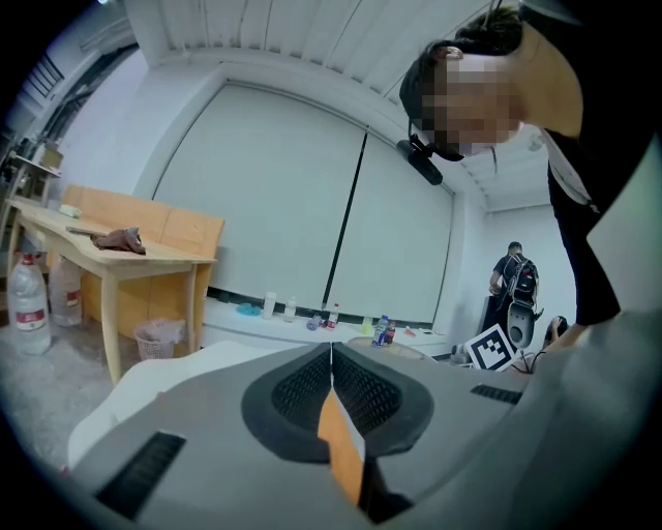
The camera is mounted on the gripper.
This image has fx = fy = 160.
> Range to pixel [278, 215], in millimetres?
1202 mm
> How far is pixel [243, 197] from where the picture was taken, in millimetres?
1102 mm
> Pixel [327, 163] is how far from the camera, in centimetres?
131.6 cm
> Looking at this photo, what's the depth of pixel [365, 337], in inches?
39.1 in
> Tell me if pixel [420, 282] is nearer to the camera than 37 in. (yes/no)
no
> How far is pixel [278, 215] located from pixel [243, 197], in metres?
0.327 m
